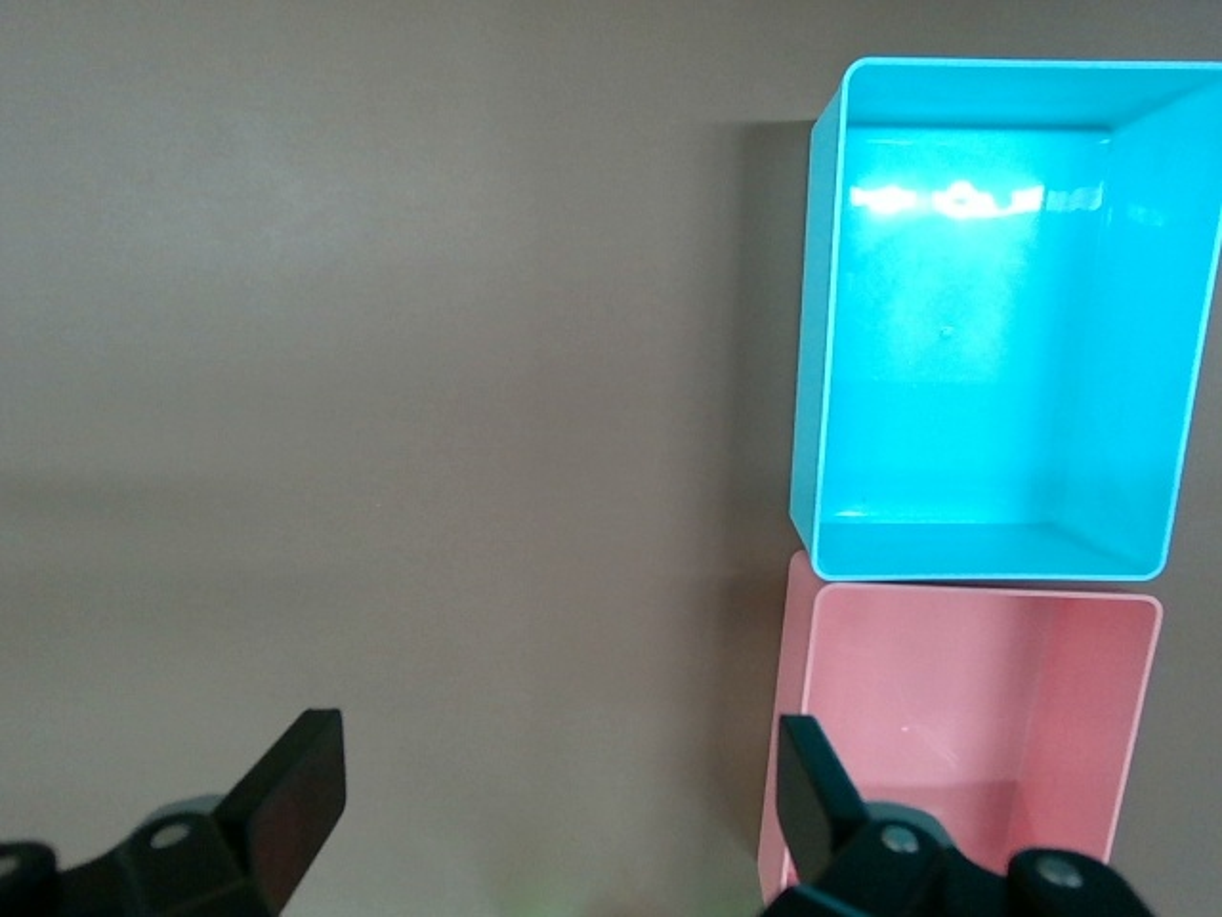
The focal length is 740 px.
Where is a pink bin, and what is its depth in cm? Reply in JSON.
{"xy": [982, 707], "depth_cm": 62.2}
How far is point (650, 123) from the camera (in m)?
0.53
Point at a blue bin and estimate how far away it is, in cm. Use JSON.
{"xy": [1012, 218], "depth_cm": 54.4}
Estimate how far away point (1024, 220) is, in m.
0.55
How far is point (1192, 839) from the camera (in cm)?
65.3
